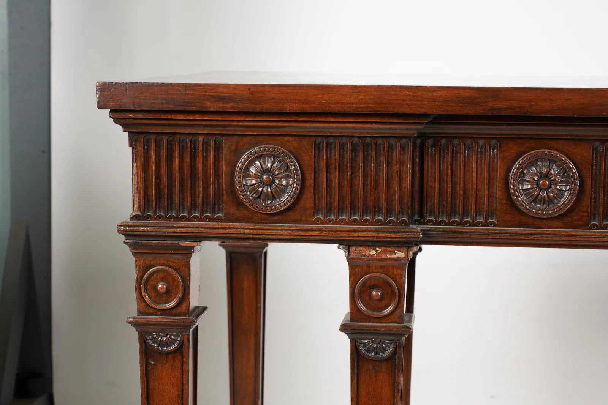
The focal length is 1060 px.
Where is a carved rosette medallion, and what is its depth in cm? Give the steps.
Location: (543, 183)
Opposite edges: (509, 183), (579, 184)
Apparent size = √((579 − 509)² + (184 − 183)²) = 70 px
Physical size ≈ 8.5 cm
Distance = focal length × physical size ÷ apparent size = 1060 × 8.5 ÷ 70 = 128.7 cm
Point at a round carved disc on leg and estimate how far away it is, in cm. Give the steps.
Location: (376, 294)
Opposite edges: (357, 283), (395, 306)
Apparent size = √((395 − 357)² + (306 − 283)²) = 44 px
Physical size ≈ 5.5 cm
Distance = focal length × physical size ÷ apparent size = 1060 × 5.5 ÷ 44 = 132.5 cm
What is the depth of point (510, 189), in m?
1.30
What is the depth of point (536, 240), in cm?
130.6
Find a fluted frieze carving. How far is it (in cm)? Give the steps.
Location: (178, 177)
Opposite edges: (133, 169), (223, 186)
Apparent size = √((223 − 133)² + (186 − 169)²) = 92 px
Physical size ≈ 11.2 cm
Distance = focal length × physical size ÷ apparent size = 1060 × 11.2 ÷ 92 = 129.0 cm
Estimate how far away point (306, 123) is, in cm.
126.6
